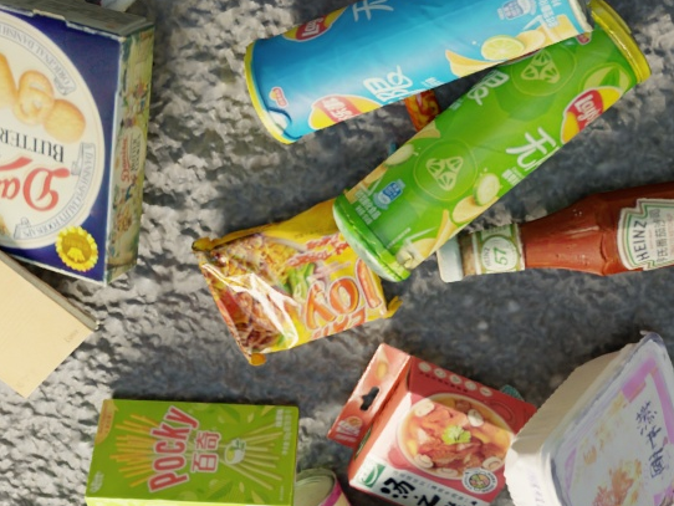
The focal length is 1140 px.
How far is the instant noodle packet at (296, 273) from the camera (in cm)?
83.0
